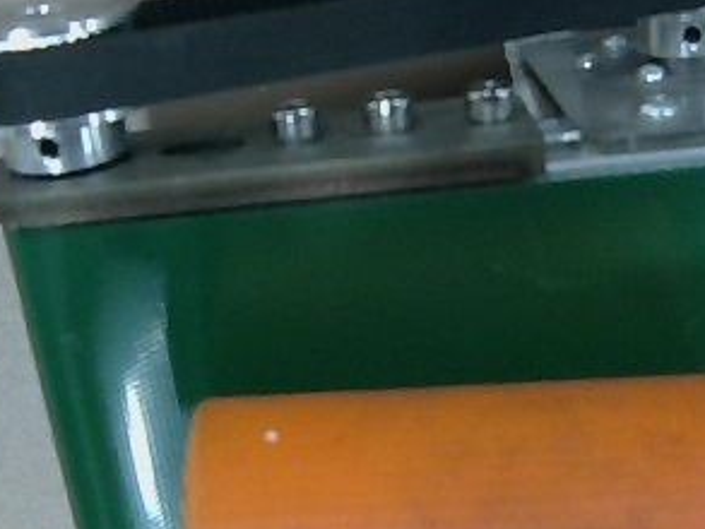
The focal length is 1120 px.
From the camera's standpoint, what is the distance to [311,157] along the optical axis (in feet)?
0.519

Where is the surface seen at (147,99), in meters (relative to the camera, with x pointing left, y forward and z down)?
(0.028, 0.154, -0.023)

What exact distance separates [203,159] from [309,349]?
0.032 metres

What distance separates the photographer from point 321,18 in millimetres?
159

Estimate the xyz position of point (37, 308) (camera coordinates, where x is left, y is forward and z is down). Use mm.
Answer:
(46, 165, 6)

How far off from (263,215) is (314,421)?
0.098 ft

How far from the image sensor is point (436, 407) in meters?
0.160

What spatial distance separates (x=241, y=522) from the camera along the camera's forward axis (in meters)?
0.148

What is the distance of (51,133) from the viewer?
15.5cm

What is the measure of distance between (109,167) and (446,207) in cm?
4.8

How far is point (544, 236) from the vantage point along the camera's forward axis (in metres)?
0.161

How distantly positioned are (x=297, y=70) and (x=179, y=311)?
39 mm

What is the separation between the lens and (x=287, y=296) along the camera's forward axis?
16.4 cm

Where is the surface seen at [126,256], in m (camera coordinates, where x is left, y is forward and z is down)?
(0.032, 0.160, -0.001)

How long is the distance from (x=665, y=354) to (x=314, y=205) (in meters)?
0.059

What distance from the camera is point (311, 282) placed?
0.533 ft

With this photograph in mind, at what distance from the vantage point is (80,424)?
0.172 m

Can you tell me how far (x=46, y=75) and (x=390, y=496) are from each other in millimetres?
73
